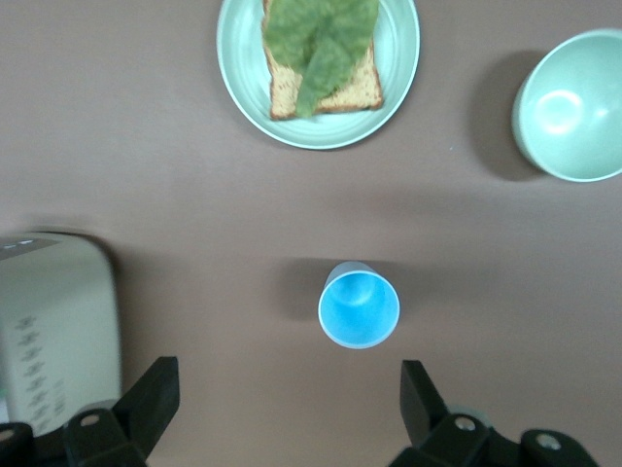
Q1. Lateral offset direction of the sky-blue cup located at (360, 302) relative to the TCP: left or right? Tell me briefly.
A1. Right!

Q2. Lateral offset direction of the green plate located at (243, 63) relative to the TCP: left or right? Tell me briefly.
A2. Left!

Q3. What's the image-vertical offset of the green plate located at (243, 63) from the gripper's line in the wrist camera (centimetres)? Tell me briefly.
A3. Should be 22.0 cm up.

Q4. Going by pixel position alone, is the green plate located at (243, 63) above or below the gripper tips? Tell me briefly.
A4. In the picture, the green plate located at (243, 63) is above the gripper tips.

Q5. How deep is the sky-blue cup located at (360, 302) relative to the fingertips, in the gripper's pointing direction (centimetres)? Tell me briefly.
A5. That'd be 27.3 cm.

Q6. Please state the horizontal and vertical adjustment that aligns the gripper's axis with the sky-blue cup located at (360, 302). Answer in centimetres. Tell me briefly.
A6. The gripper should go 6.3 cm right and 3.7 cm down.

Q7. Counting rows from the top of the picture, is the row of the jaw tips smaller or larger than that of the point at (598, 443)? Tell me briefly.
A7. The row number is smaller for the jaw tips.

